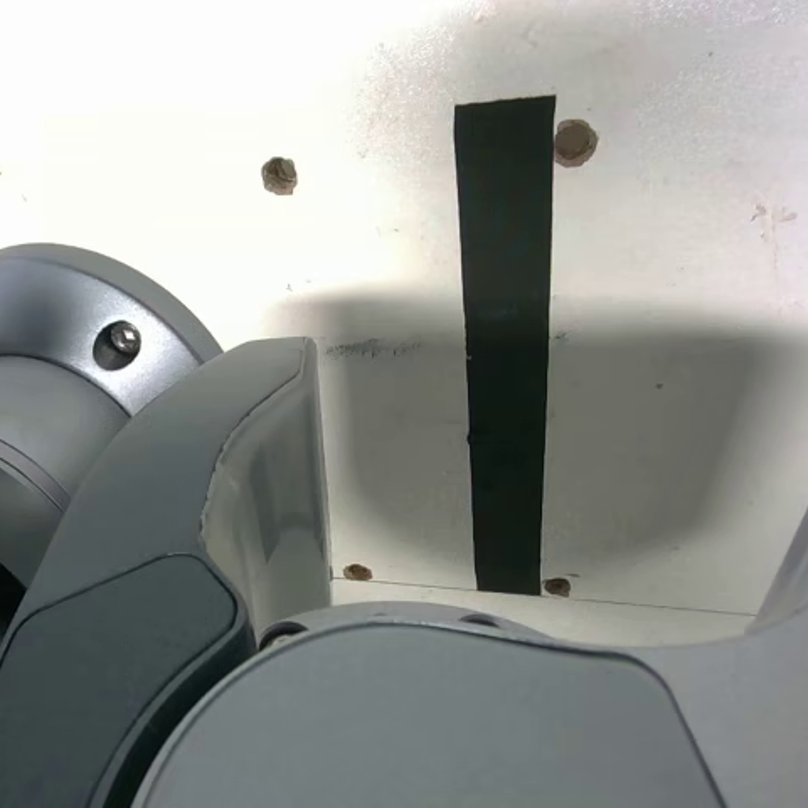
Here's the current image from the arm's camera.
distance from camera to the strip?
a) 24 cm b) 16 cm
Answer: b) 16 cm
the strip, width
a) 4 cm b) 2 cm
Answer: b) 2 cm
